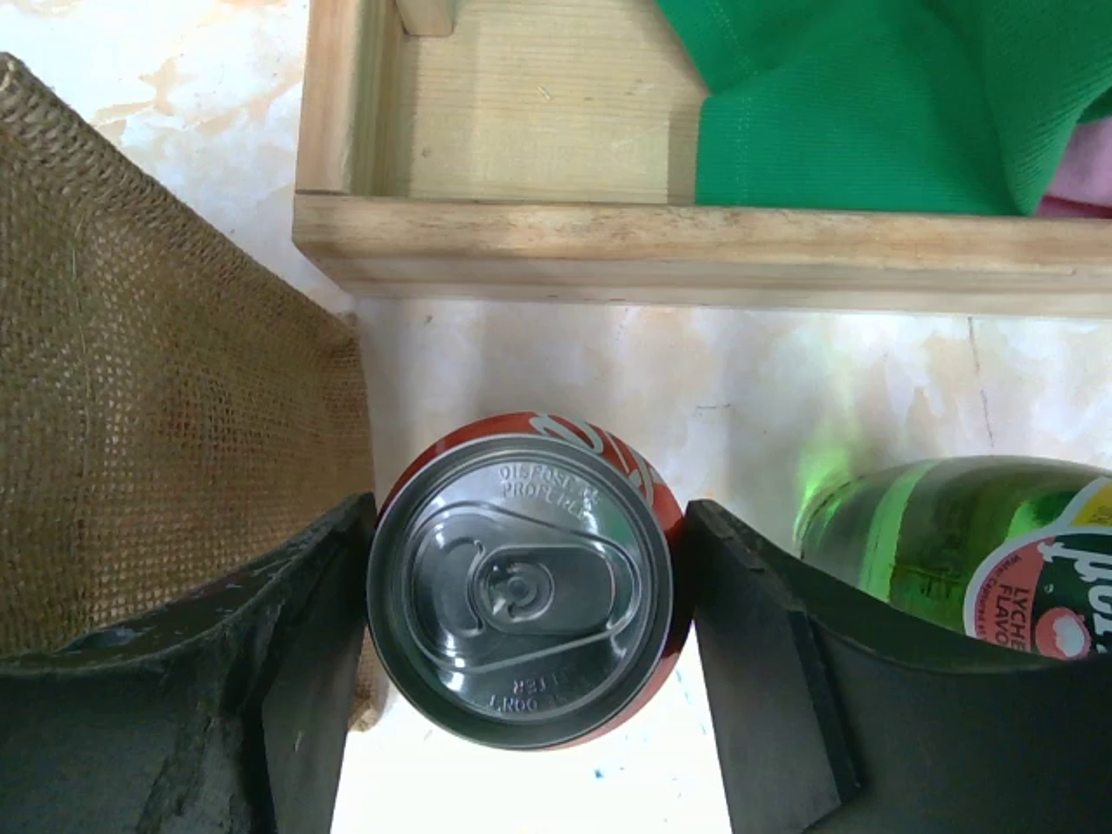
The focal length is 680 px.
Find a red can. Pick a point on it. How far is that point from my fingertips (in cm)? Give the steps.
Where the fingertips would meet: pixel (538, 515), depth ≈ 14.9 cm
Red can: pixel (530, 595), depth ≈ 11.6 cm
Forward = object depth − fingertip depth = 11.6 − 14.9 = -3.3 cm
Right of the fingertips ≈ -0.1 cm
Down from the fingertips ≈ 0.9 cm
Distance = √(forward² + right² + down²) = √((-3.3)² + (-0.1)² + 0.9²) = 3.4 cm
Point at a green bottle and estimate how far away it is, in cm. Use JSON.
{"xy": [991, 548], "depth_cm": 13.4}
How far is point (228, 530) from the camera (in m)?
0.142
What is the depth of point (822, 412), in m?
0.235
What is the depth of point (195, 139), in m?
0.247
